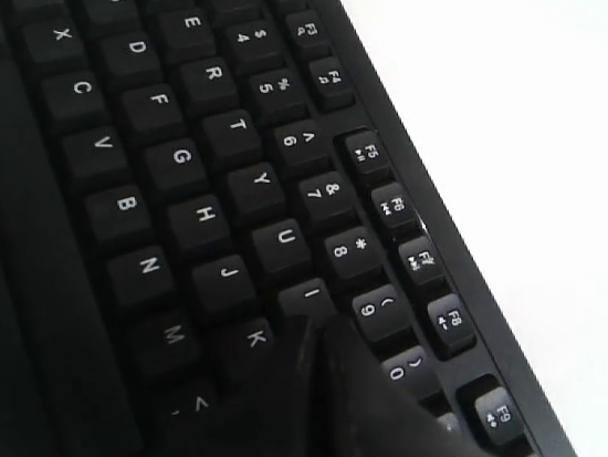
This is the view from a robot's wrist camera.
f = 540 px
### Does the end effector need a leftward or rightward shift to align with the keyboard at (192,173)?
Left.

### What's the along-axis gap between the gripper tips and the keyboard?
52 mm.

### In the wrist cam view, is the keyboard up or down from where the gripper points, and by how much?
34 mm up.

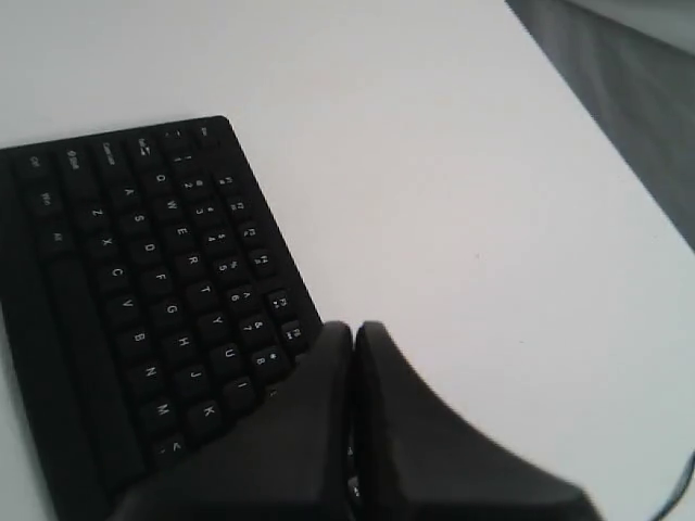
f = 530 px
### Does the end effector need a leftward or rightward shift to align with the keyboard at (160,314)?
Left.

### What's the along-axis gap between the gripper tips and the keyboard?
145 mm.

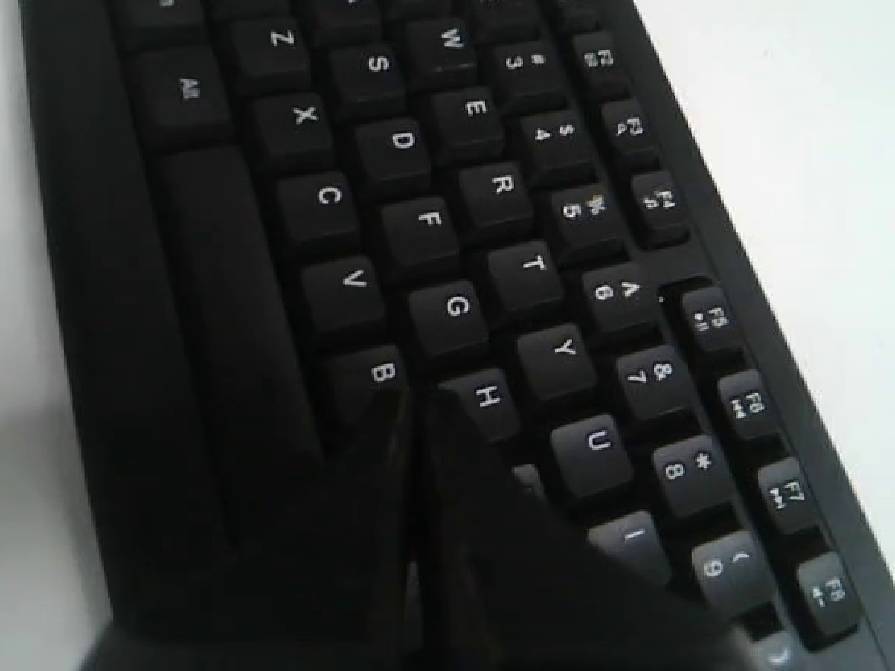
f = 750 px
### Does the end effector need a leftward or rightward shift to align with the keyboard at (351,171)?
Left.

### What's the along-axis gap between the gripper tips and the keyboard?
54 mm.

